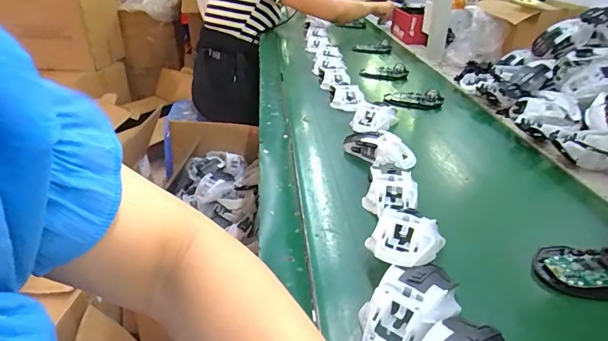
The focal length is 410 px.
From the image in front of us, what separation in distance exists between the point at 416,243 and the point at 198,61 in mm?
1296

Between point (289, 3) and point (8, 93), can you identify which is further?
point (289, 3)

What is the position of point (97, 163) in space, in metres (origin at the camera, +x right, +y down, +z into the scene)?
(-0.110, -0.004, 0.219)

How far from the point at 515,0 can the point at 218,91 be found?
3.245 feet

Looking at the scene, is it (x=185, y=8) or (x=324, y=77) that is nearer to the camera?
(x=324, y=77)

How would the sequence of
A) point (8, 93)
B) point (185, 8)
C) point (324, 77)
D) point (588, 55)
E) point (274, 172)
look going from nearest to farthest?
point (8, 93) < point (274, 172) < point (588, 55) < point (324, 77) < point (185, 8)

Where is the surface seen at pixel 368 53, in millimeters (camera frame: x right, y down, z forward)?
(187, -341, 1194)

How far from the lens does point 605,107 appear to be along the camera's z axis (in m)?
0.64

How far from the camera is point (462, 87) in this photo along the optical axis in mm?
886

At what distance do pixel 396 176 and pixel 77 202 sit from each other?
39.4 centimetres

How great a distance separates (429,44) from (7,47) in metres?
1.20

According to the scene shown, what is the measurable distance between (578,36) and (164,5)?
2.15m

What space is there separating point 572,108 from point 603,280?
1.255ft

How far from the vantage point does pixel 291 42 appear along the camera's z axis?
1.28 m

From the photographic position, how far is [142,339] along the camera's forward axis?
2.991 ft

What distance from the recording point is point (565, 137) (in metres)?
0.62

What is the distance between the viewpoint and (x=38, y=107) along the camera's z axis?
6.72 inches

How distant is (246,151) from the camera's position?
119.1cm

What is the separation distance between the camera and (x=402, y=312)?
34.7cm

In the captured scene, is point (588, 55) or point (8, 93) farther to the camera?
point (588, 55)

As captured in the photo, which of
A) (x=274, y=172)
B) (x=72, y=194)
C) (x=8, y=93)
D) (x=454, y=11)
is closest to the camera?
(x=8, y=93)

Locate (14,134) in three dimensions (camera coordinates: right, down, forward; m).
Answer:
(-0.116, -0.014, 0.165)

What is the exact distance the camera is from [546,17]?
91.2cm
